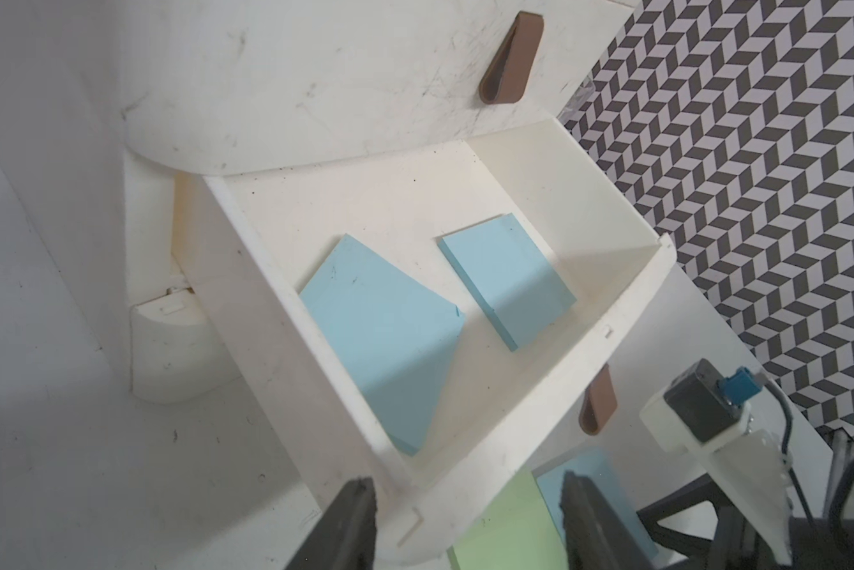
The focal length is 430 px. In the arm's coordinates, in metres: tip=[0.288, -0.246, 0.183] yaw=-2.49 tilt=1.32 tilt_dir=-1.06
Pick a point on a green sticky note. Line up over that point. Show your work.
Green sticky note: pixel (510, 558)
Going straight down, the gripper lands at: (403, 508)
Error right in the picture: about 0.136 m
Error up in the picture: about 0.030 m (as if seen from straight overhead; perspective puts the point's pixel below the landing spot)
Picture right, in the arm's axes = (cos(yaw), sin(yaw)) = (cos(-2.49), sin(-2.49)) = (-0.795, -0.606)
Picture up, in the arm's axes = (-sin(yaw), cos(yaw)) = (0.606, -0.795)
Move = error right * picture right + error up * picture up = 0.136 * (-0.795, -0.606) + 0.030 * (0.606, -0.795) = (-0.090, -0.106) m
Goal = tip + move = (0.288, -0.246) + (-0.090, -0.106) = (0.198, -0.352) m
Length of the move = sqrt((-0.090)^2 + (-0.106)^2) = 0.139 m
Lined up already (within 0.02 m)? 0.139 >= 0.02, so no
